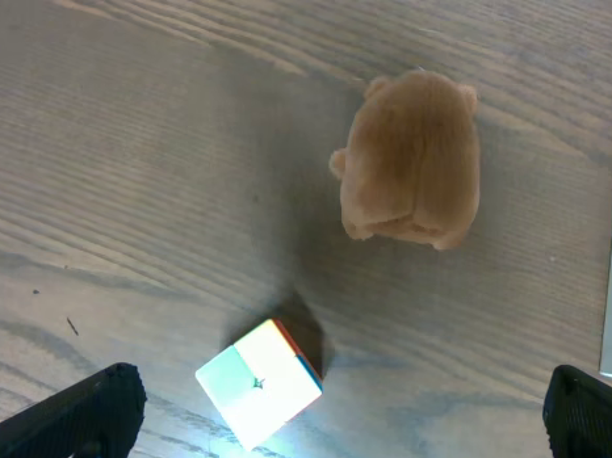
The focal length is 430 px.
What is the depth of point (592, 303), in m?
0.29
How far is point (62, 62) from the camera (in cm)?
31.8
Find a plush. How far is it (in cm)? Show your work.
Position in the image: (406, 168)
Edge pixels: (404, 75), (404, 239)
Size in the image = 239 − 75 = 164 px
True size ≈ 9.6 cm
Depth = focal length × true size / size in the image = 430 × 9.6 / 164 = 25.2 cm
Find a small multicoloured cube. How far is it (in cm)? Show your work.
Position in the image: (260, 381)
Edge pixels: (221, 411), (302, 354)
Size in the image = √((302 − 221)² + (411 − 354)²) = 99 px
True size ≈ 5.0 cm
Depth = focal length × true size / size in the image = 430 × 5.0 / 99 = 21.7 cm
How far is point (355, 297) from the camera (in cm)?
28.9
